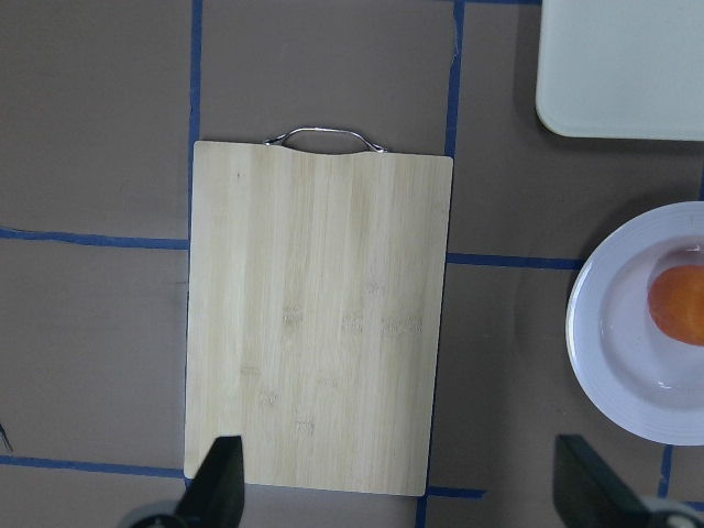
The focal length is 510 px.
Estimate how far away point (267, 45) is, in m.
0.476
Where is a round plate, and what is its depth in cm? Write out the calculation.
Position in the image: (639, 374)
Edge pixels: (635, 218), (635, 433)
Size in pixels = 433 - 218 = 215 px
True size ≈ 20.0 cm
Depth = focal length · true size / size in pixels = 510 · 20.0 / 215 = 47.4 cm
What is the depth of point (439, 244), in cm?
48.4
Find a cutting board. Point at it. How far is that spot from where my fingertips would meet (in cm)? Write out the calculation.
Where the fingertips would meet: at (394, 449), depth ≈ 16.0 cm
Cutting board: at (319, 248), depth ≈ 48.7 cm
Forward = object depth - fingertip depth = 48.7 - 16.0 = 32.7 cm
Right of the fingertips ≈ -4.6 cm
Down from the fingertips ≈ -7.5 cm
Total distance = √(forward² + right² + down²) = √(32.7² + (-4.6)² + (-7.5)²) = 33.9 cm
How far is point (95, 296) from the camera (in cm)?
50.8
